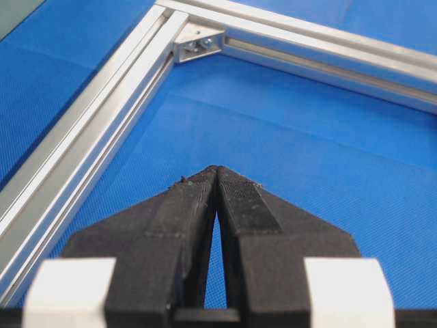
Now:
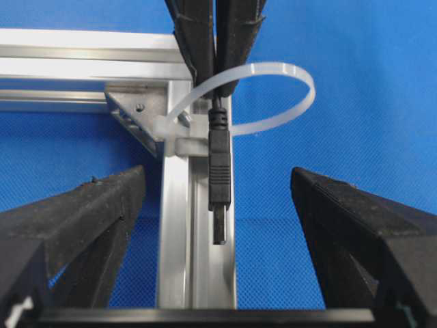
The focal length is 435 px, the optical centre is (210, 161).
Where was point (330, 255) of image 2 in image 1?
on the gripper
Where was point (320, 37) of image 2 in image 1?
out of view
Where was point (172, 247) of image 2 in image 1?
out of view
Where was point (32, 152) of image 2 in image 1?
[388, 124]
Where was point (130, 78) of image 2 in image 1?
out of view
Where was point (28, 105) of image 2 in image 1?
[389, 94]
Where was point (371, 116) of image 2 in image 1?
out of view
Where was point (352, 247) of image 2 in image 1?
on the gripper
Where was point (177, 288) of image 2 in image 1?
out of view
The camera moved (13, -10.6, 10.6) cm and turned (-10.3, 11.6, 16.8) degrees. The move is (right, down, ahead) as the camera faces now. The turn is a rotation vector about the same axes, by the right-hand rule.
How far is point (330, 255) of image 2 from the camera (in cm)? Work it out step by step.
In image 1: it moves with the camera, so can't triangulate
Estimated depth ≈ 12.4 cm
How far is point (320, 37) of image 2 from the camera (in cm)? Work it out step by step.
In image 1: out of view, so can't triangulate
Estimated depth ≈ 26.1 cm
